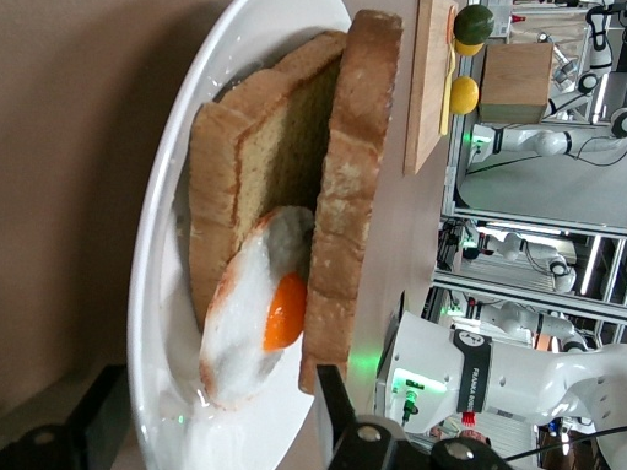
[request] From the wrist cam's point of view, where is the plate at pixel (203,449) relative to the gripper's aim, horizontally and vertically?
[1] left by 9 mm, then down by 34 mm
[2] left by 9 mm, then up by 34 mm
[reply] 1
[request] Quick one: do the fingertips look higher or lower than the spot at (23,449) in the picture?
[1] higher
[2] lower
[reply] 1
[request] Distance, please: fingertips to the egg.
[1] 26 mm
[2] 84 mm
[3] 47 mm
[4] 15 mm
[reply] 1
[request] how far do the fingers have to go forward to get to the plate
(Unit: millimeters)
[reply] 17 mm
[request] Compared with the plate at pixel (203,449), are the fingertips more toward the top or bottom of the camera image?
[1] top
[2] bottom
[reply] 1
